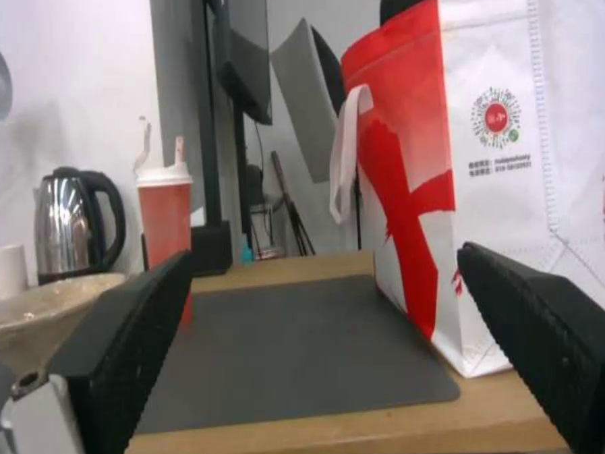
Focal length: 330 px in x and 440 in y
What's the depth of the white strap handle at [343, 155] in this frame, in centimeters? No need to be exact. Format: JSON
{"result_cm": 41}
What's the depth of the point at [562, 71] in this frame, in centimeters? No need to be exact. Format: JSON
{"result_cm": 32}
What's the depth of the point at [257, 189] in this frame, in centimeters? No need to be exact. Format: JSON
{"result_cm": 207}
What's the depth of the point at [398, 126] in this frame, in centimeters? No need to be exact. Format: JSON
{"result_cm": 36}
What's the depth of the point at [535, 412] in this frame, in centimeters? No need to be exact. Format: JSON
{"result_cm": 27}
What's the depth of the point at [50, 423] in this frame, in centimeters? No need to be exact. Format: JSON
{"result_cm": 6}
